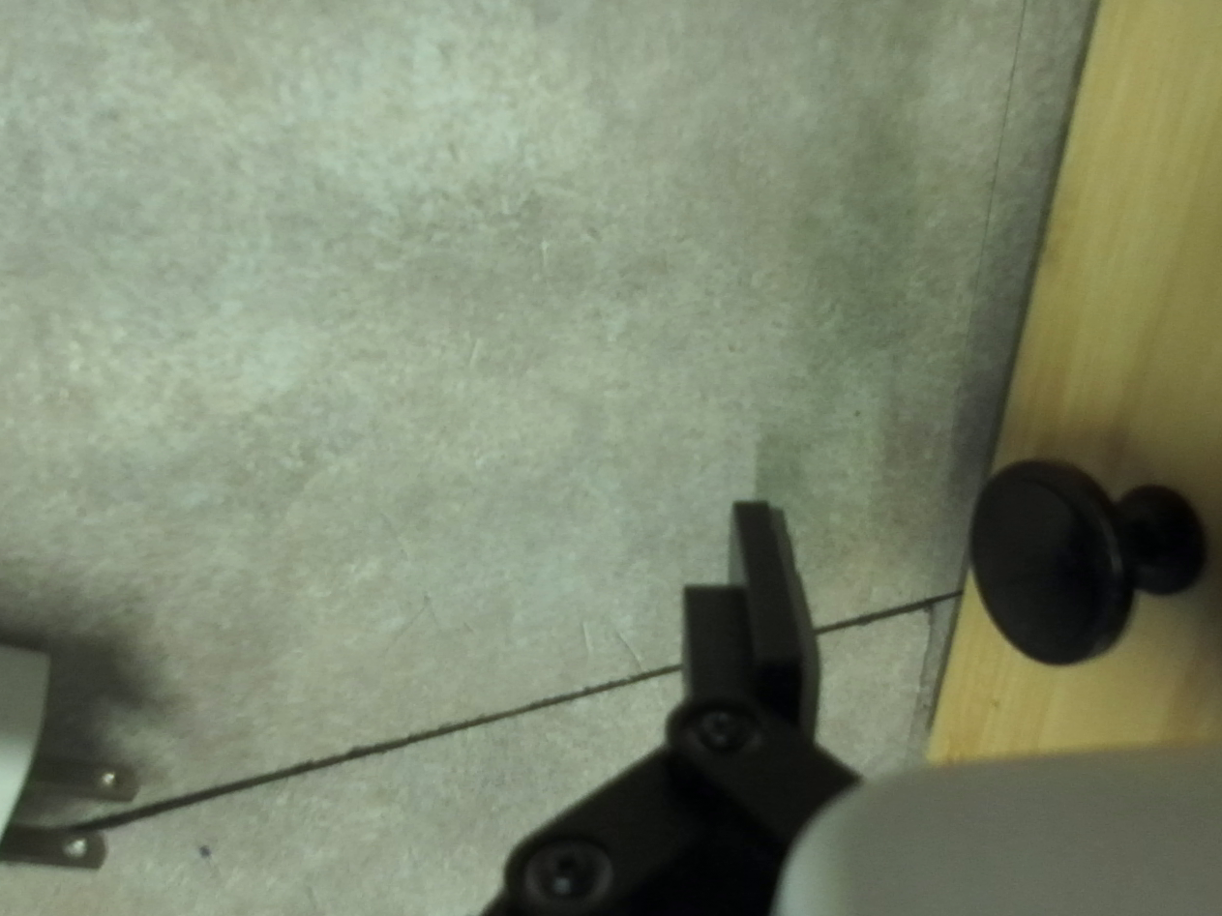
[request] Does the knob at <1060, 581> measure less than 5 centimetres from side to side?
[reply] Yes.
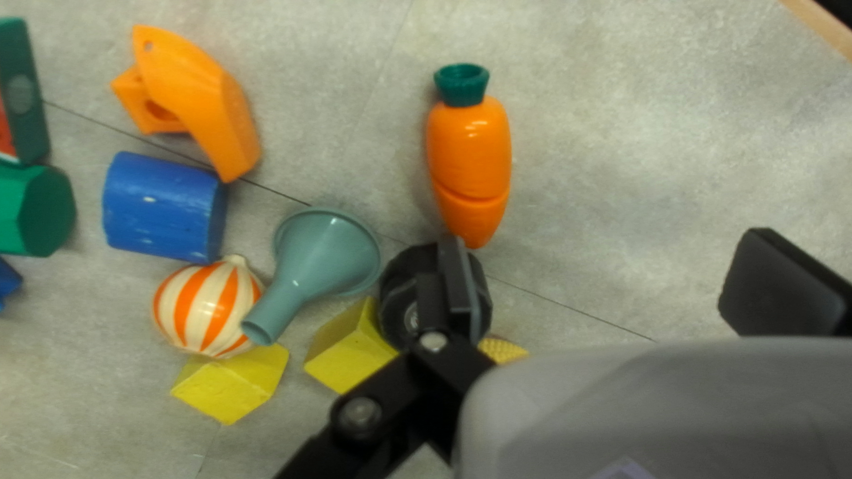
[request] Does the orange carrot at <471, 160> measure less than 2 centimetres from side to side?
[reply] No.
